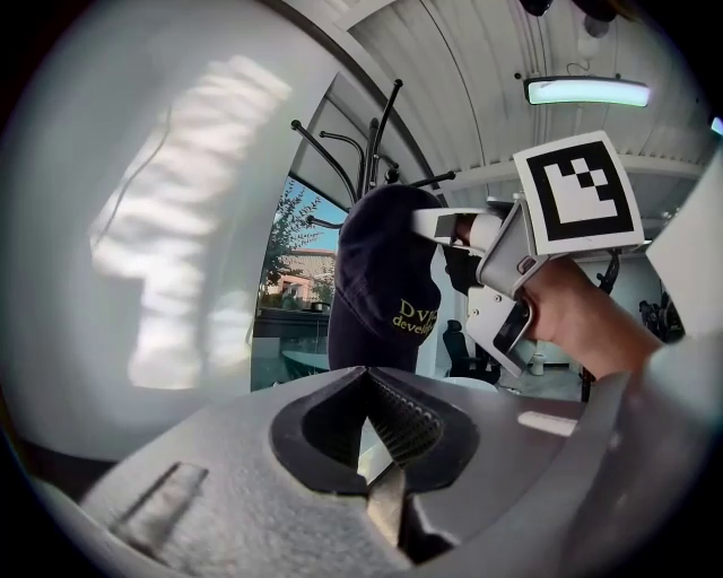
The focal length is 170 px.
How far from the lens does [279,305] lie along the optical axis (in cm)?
70.2

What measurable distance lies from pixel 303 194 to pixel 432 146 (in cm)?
144.6

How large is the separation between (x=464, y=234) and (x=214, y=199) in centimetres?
48.8

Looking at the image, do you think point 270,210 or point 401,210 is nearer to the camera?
point 401,210

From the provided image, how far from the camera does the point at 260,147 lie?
0.37m

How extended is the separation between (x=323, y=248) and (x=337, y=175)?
42.1cm

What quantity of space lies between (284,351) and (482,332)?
79.5 cm

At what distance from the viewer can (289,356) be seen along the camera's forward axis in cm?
73.4

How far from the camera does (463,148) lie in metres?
1.33

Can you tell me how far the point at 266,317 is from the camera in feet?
2.12

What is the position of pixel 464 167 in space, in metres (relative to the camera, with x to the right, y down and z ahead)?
(1.183, -1.384, 1.571)

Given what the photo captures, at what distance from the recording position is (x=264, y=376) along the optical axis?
0.65 metres

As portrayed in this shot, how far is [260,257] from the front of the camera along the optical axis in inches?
15.50

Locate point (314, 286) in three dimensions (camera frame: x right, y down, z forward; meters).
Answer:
(-0.247, -0.001, 0.852)

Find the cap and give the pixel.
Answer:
[379, 271]

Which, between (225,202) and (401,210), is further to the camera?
(225,202)

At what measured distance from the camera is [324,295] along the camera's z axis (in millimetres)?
900

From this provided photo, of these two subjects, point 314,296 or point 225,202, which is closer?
point 225,202
